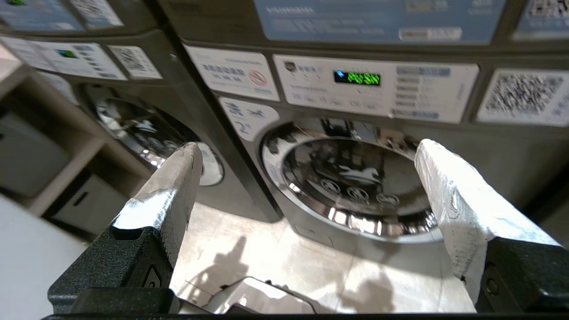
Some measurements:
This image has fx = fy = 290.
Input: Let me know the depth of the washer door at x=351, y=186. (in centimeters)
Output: Roughly 74.3 cm.
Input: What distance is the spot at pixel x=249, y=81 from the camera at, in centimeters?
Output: Roughly 53.8 cm.
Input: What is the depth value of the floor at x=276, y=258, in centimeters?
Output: Roughly 128.1 cm.
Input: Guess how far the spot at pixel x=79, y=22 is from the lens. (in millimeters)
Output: Roughly 598 mm.
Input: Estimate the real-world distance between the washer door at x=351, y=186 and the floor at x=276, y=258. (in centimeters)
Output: Roughly 68.4 cm.
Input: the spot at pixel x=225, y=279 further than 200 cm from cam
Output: No.
